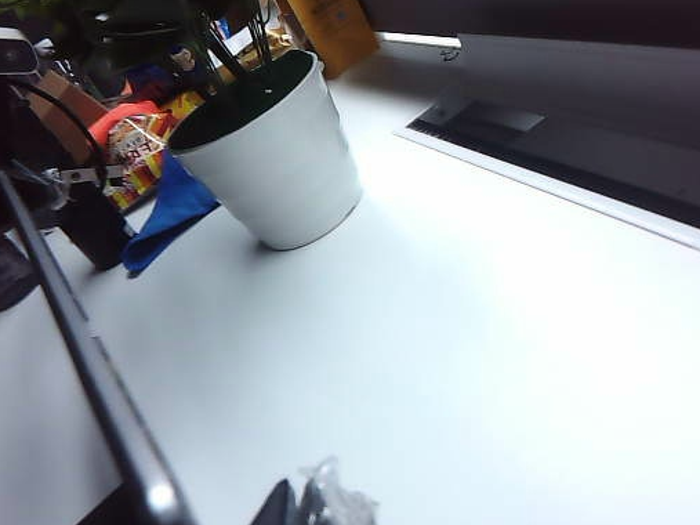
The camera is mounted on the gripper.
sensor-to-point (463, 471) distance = 33.2 cm
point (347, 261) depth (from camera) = 54.0 cm
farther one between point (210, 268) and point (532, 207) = point (210, 268)
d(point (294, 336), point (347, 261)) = 8.5 cm
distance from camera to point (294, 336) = 49.5 cm
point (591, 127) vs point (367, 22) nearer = point (591, 127)
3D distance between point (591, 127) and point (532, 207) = 10.0 cm
